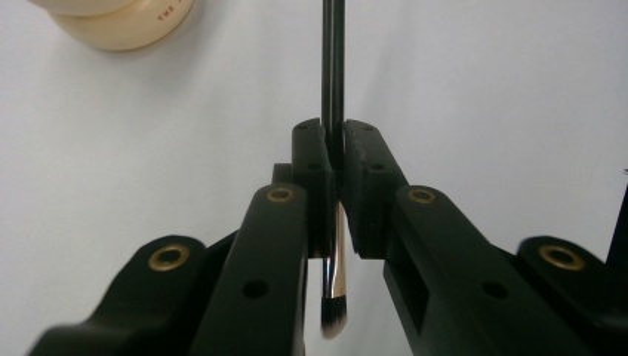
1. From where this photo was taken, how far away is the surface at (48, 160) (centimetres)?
21.0 centimetres.
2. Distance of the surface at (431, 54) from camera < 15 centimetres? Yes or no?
No.
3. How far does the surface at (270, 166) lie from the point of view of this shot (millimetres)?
196 millimetres.
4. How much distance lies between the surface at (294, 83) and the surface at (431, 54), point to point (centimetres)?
9.1 centimetres.
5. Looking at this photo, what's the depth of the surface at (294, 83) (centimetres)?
20.7 centimetres.
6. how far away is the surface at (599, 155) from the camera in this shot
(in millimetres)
184 millimetres.
